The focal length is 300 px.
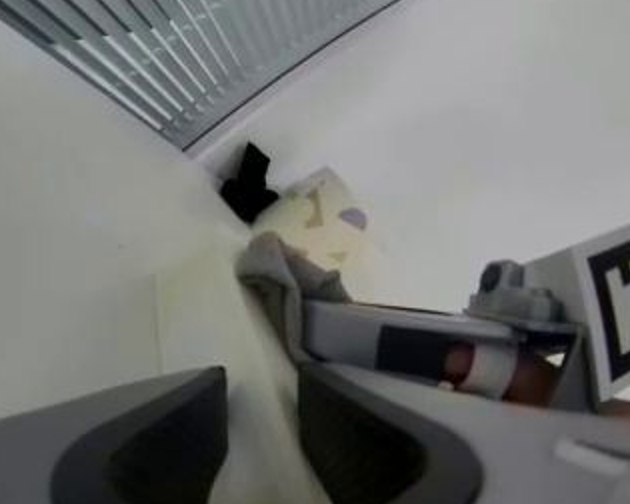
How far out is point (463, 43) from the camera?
636 mm

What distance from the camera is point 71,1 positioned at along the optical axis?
173mm

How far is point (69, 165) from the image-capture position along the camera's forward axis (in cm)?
14.7

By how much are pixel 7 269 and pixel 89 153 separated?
0.14 meters

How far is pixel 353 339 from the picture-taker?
0.447 feet

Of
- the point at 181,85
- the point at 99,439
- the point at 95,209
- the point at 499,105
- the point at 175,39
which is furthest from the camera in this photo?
the point at 499,105

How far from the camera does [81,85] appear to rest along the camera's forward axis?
0.721 ft

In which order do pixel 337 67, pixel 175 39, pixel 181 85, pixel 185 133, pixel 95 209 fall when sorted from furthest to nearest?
1. pixel 337 67
2. pixel 185 133
3. pixel 181 85
4. pixel 175 39
5. pixel 95 209

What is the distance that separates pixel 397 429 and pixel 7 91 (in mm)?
257

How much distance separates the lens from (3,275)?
0.248ft

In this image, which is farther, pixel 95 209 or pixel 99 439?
pixel 95 209

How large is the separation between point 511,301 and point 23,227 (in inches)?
9.23

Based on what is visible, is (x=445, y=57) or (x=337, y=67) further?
(x=445, y=57)

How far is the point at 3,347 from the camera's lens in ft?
0.21

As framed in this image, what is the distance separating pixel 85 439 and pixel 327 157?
71.5 centimetres

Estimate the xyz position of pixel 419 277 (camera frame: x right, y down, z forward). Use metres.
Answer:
(0.227, 0.055, 0.664)

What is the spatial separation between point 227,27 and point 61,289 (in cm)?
39.2

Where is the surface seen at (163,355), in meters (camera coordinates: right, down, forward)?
(-0.078, 0.057, 0.143)

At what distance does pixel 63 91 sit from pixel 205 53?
225 millimetres

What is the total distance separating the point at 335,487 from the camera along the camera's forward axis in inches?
3.74

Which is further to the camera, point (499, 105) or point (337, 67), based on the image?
point (499, 105)

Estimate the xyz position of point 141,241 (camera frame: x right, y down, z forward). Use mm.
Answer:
(-119, -6, 184)

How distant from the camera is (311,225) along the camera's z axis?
0.51 m
